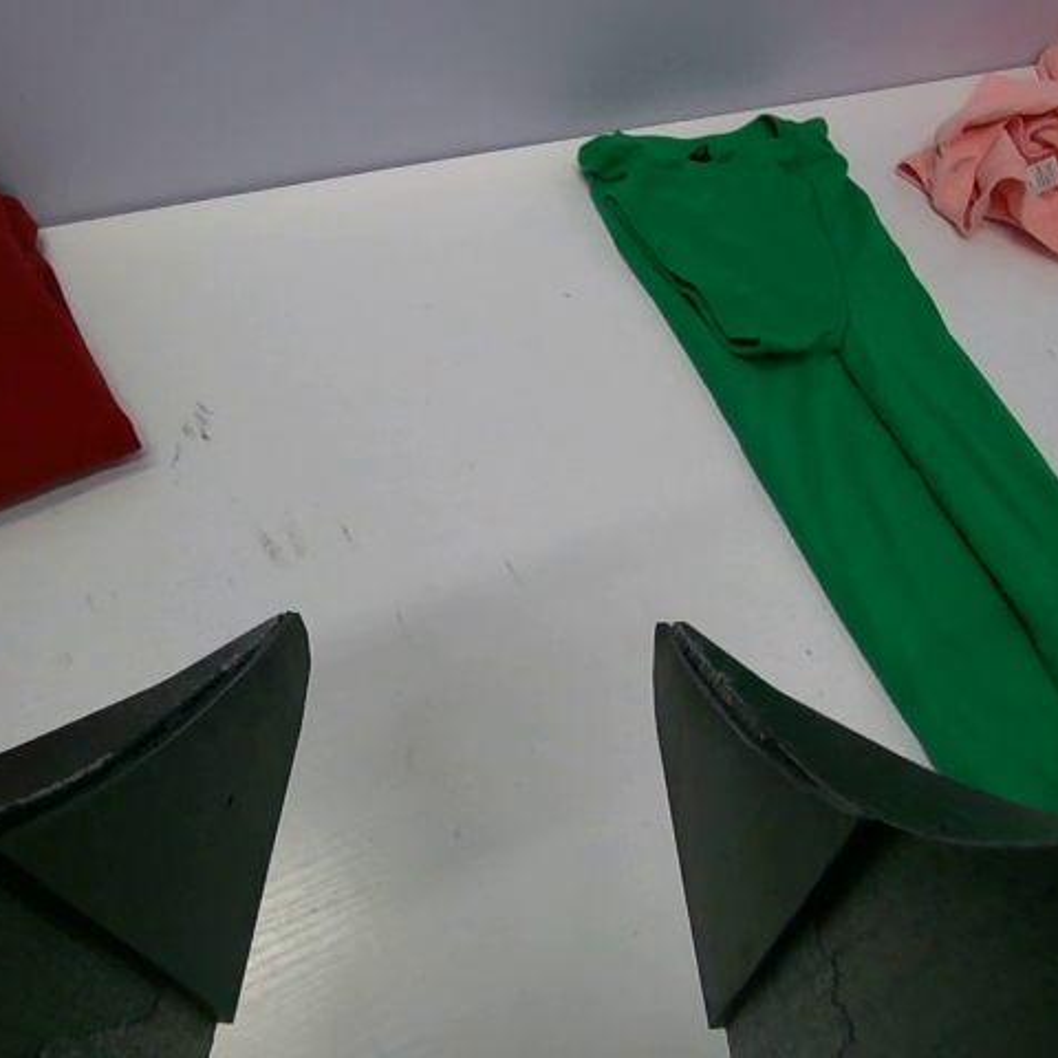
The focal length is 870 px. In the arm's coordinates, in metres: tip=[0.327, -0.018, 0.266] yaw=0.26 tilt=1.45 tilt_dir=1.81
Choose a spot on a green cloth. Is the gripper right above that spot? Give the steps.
Green cloth: at (1050, 684)
Spot straight below the gripper: (415, 899)
Gap right in the picture ≈ 0.329 m
Gap up in the picture ≈ 0.116 m
Picture right, in the arm's axes = (cos(yaw), sin(yaw)) = (cos(0.26), sin(0.26)) = (0.966, 0.257)
Picture up, in the arm's axes = (-sin(yaw), cos(yaw)) = (-0.257, 0.966)
Move = gap right × picture right + gap up × picture up = 0.329 × (0.966, 0.257) + 0.116 × (-0.257, 0.966) = (0.288, 0.197) m
Target = tip + move = (0.327, -0.018) + (0.288, 0.197) = (0.615, 0.179) m
Distance to move = √(0.288² + 0.197²) = 0.349 m
Lined up (within 0.02 m)? 0.349 ≥ 0.02, so no
